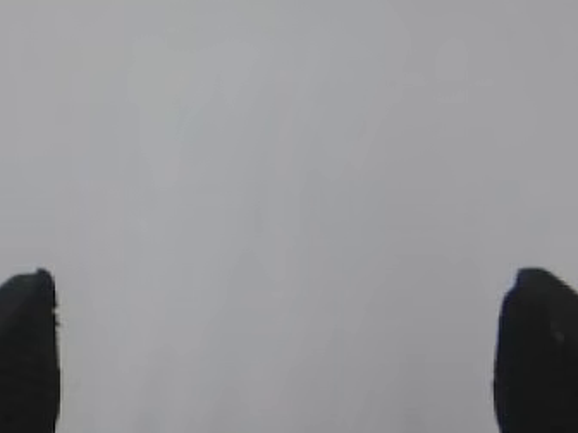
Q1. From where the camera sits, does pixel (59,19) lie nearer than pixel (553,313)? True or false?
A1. false

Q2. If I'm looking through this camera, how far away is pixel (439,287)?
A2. 14.5 inches

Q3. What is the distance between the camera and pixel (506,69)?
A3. 17.2 inches

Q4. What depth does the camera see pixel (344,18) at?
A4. 18.0 inches

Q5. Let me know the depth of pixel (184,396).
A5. 13.5 inches

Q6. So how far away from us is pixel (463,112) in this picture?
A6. 16.6 inches

